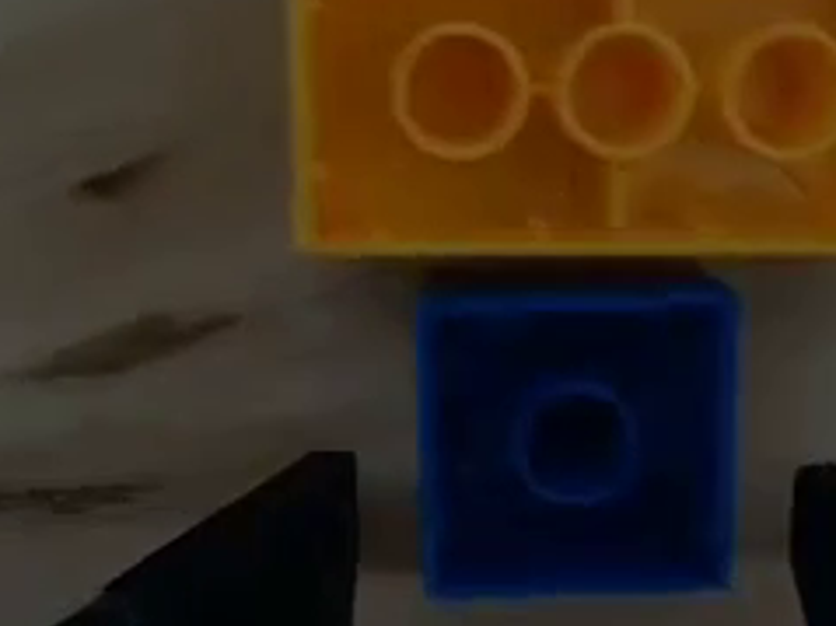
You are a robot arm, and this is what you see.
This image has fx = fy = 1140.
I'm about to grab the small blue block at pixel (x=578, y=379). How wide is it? About 3.3 cm.
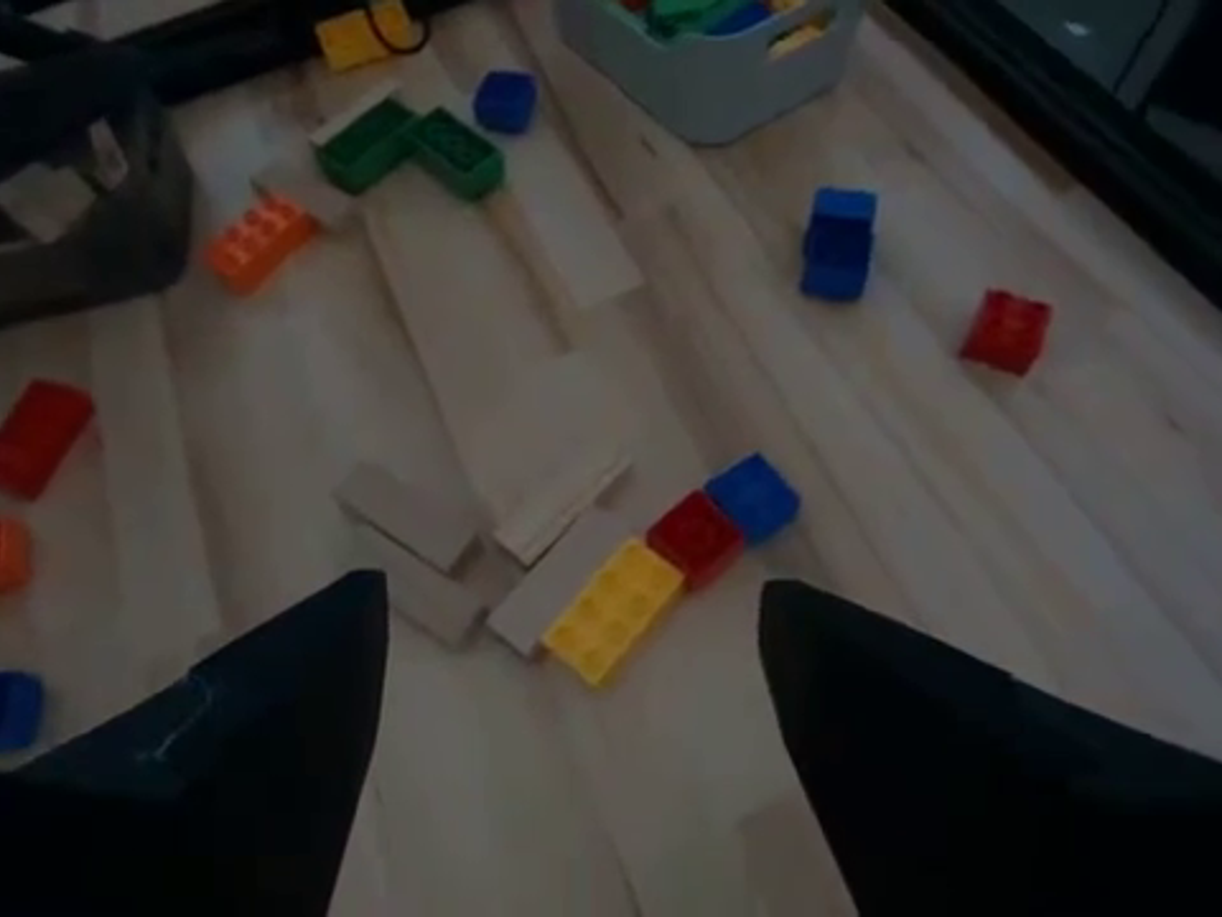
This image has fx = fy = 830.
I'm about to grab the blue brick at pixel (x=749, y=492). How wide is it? About 3.1 cm.
